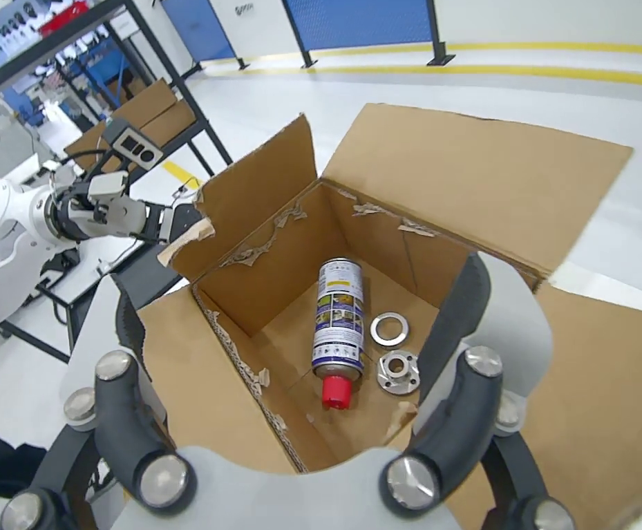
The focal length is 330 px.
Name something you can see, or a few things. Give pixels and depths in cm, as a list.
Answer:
- spray can [340, 318]: 44.6 cm

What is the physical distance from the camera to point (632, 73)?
1385mm

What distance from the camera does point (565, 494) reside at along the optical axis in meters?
0.174

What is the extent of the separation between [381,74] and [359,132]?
84.98 inches

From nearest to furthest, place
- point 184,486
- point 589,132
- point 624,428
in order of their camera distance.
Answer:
point 184,486
point 624,428
point 589,132

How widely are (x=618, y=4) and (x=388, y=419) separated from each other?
207.1 centimetres

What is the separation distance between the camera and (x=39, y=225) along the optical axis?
364 mm

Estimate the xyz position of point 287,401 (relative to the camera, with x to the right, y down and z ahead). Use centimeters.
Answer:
(-3.8, 16.0, 40.6)

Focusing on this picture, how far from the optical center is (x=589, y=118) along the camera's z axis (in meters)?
1.383

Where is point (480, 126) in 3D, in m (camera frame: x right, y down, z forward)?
(0.162, -0.138, 0.328)

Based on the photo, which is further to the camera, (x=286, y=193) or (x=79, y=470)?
(x=286, y=193)

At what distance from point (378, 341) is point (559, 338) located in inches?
9.72

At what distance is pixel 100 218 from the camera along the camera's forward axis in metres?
0.333

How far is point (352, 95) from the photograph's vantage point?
2.191 meters

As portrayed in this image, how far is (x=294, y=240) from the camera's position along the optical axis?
0.481 m

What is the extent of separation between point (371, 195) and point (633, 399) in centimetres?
27.9

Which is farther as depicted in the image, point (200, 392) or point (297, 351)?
point (297, 351)

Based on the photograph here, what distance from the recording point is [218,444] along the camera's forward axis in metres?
0.276
